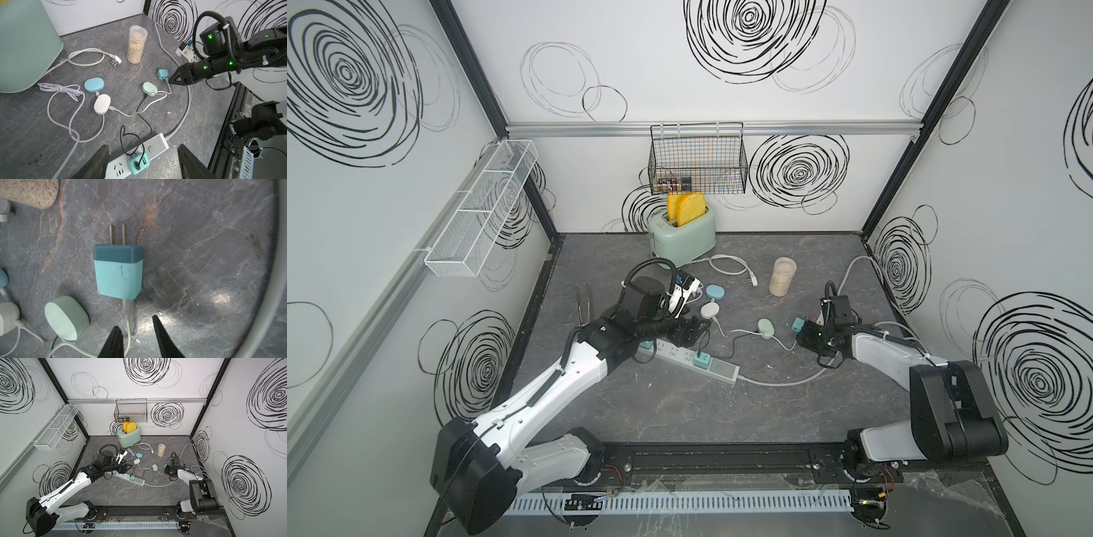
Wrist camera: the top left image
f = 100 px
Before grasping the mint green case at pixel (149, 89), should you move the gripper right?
yes
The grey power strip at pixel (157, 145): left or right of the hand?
right
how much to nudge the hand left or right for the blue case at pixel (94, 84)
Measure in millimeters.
left by 157mm
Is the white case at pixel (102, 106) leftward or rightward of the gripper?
left
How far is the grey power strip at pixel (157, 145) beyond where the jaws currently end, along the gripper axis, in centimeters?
12.3cm
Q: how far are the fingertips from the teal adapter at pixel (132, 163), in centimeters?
15.2cm
